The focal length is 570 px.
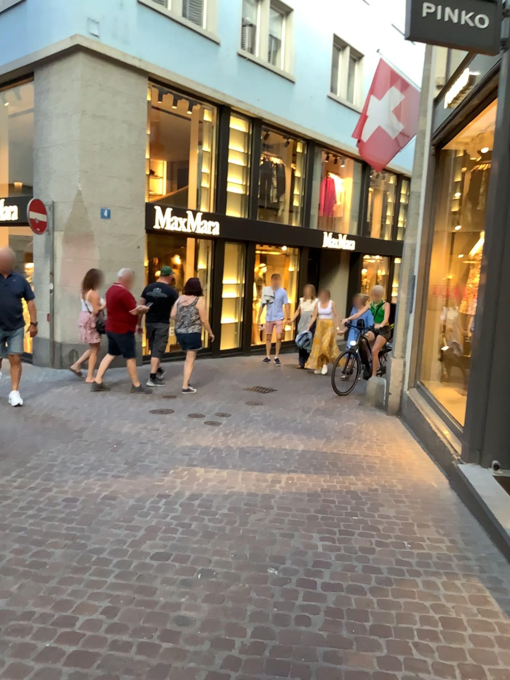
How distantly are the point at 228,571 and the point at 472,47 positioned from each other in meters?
3.57

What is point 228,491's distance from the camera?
12.7 ft

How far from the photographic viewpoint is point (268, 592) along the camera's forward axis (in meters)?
2.55

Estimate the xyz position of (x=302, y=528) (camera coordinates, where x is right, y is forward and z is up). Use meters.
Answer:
(0.28, 3.29, -1.13)

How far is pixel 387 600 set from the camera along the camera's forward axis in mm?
2523

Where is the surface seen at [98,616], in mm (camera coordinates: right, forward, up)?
(-631, 2305, -1149)

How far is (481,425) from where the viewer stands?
4031 mm

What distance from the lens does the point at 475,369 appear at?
13.5ft

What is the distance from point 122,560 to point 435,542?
1705 millimetres

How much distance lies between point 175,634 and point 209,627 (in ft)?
0.47

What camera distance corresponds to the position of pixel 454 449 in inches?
179

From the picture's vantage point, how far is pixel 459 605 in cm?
251

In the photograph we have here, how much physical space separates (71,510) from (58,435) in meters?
1.68

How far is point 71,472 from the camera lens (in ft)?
13.3

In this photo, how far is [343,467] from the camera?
179 inches

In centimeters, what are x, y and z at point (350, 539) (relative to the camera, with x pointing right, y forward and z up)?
(54, 317, -115)
